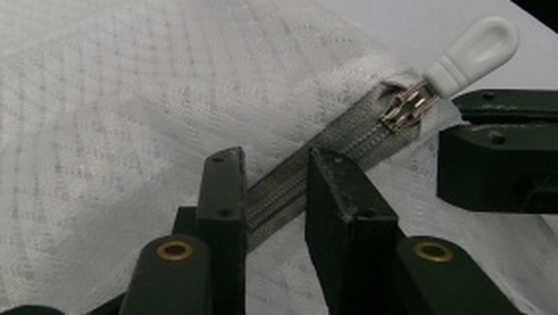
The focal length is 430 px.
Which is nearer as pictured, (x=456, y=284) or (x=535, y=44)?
(x=456, y=284)

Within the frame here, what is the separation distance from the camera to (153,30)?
192 millimetres

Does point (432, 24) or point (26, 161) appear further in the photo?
point (432, 24)

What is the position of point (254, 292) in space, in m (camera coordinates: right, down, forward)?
(-0.009, 0.046, 0.146)

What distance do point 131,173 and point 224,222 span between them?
7.4 centimetres

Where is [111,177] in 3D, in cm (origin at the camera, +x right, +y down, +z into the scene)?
(-5.4, 0.6, 13.5)

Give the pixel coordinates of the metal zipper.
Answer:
[408,105]

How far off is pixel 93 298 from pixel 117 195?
34 millimetres

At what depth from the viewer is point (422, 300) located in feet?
0.21

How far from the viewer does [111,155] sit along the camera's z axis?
0.14m

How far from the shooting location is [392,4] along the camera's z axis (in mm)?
274

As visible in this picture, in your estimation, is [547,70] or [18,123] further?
[547,70]

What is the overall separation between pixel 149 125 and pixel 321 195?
8.7cm

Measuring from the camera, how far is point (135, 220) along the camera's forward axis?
134 millimetres

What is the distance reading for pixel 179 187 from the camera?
148 mm

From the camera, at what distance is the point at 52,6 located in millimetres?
178

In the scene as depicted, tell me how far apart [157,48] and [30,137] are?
2.67 inches

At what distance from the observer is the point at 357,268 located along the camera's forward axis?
3.12 inches
